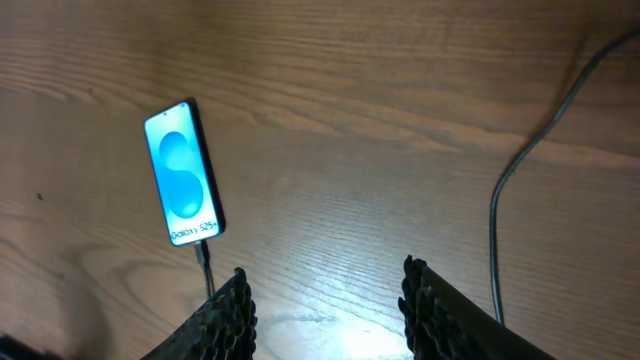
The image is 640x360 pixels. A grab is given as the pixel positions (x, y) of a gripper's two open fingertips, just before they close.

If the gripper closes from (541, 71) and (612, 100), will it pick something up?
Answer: Yes

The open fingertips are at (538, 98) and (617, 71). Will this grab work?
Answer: No

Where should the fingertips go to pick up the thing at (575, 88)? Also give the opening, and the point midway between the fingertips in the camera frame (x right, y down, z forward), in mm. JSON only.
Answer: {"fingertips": [[555, 80], [594, 95]], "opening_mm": 28, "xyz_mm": [199, -70, 248]}

